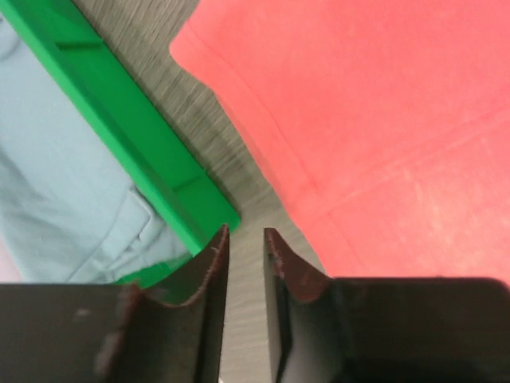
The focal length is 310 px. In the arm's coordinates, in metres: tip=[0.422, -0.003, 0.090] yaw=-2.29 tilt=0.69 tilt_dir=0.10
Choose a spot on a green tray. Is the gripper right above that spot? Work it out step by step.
Green tray: pixel (60, 37)
Going straight down, the gripper lands at: (306, 181)
Error right in the image ≈ -0.164 m
Error up in the image ≈ 0.086 m
Image right, in the arm's axes = (cos(yaw), sin(yaw)) = (cos(-2.29), sin(-2.29)) = (-0.659, -0.752)
Image up, in the arm's axes = (-sin(yaw), cos(yaw)) = (0.752, -0.659)
Move = error right × image right + error up × image up = -0.164 × (-0.659, -0.752) + 0.086 × (0.752, -0.659) = (0.173, 0.067) m
Goal = tip + move = (0.422, -0.003) + (0.173, 0.067) = (0.595, 0.064) m
Distance to move = √(0.173² + 0.067²) = 0.186 m
Lined up (within 0.02 m)? 0.186 ≥ 0.02, so no
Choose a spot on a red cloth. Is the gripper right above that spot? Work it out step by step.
Red cloth: pixel (367, 105)
Going straight down, the gripper lands at: (306, 181)
Error right in the image ≈ 0.032 m
Error up in the image ≈ 0.052 m
Image right, in the arm's axes = (cos(yaw), sin(yaw)) = (cos(-2.29), sin(-2.29)) = (-0.659, -0.752)
Image up, in the arm's axes = (-sin(yaw), cos(yaw)) = (0.752, -0.659)
Move = error right × image right + error up × image up = 0.032 × (-0.659, -0.752) + 0.052 × (0.752, -0.659) = (0.018, -0.058) m
Goal = tip + move = (0.422, -0.003) + (0.018, -0.058) = (0.440, -0.061) m
Distance to move = √(0.018² + (-0.058)²) = 0.061 m
Lined up (within 0.02 m)? 0.061 ≥ 0.02, so no
